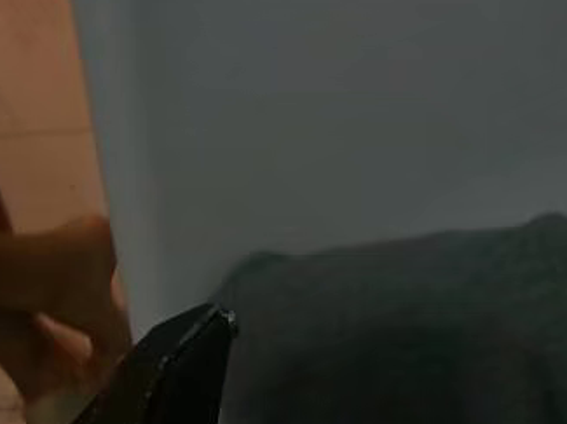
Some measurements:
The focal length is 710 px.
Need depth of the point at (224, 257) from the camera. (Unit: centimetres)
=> 30.8cm.
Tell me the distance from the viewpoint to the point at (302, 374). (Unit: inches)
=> 10.7in.
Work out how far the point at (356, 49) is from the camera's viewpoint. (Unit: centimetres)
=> 28.0cm.
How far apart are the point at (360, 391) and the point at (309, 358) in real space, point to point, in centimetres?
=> 2.6cm.
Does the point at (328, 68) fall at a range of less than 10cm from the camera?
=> No.
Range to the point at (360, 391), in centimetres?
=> 25.8cm.
